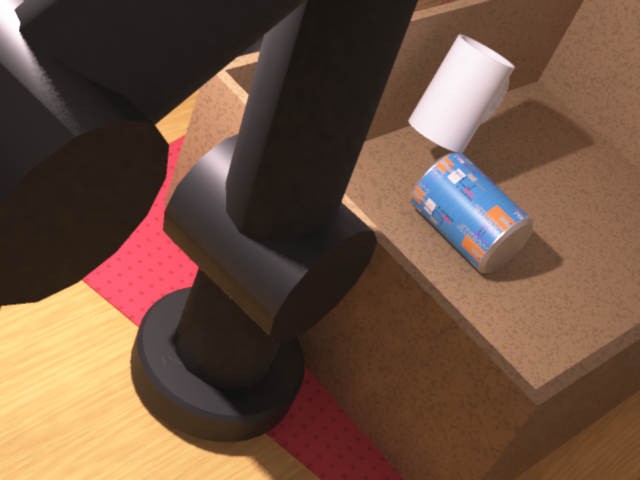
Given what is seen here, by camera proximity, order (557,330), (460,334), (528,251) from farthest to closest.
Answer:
(528,251) → (557,330) → (460,334)

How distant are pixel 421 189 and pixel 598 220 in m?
0.25

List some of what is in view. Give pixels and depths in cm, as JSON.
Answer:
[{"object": "mug", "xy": [462, 94], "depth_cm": 112.8}]

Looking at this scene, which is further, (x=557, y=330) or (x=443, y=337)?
(x=557, y=330)

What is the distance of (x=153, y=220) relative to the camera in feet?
3.49

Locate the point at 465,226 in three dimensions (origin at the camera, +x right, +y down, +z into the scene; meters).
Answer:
(0.144, -0.013, 1.122)

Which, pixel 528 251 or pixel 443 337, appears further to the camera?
pixel 528 251

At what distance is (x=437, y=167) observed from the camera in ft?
3.75

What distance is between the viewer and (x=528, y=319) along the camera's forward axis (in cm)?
112.9

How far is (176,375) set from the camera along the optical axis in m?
0.90

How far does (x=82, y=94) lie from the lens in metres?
0.49

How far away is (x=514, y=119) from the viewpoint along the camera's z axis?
1.37 metres

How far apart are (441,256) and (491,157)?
19.9 centimetres

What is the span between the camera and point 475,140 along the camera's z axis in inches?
51.76

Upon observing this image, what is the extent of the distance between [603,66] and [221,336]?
717 mm

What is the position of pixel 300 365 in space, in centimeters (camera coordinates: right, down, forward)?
(-1.6, 10.5, 95.0)

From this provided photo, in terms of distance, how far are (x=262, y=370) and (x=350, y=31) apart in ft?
1.15

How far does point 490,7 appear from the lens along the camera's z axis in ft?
4.00
